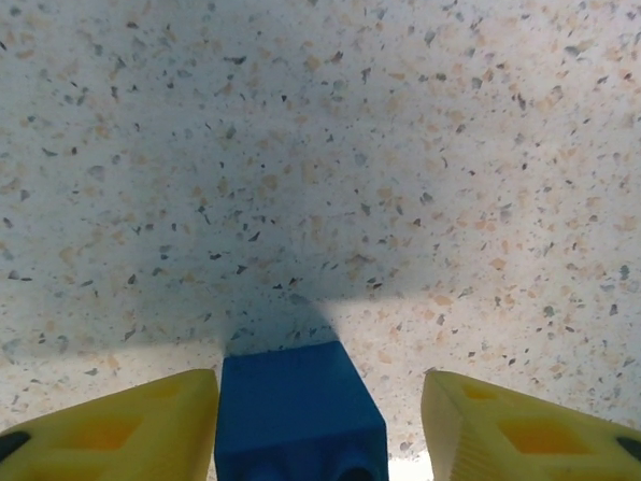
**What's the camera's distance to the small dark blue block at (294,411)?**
8.3 centimeters

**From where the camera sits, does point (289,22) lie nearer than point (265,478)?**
no

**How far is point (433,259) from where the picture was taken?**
11.5 centimeters

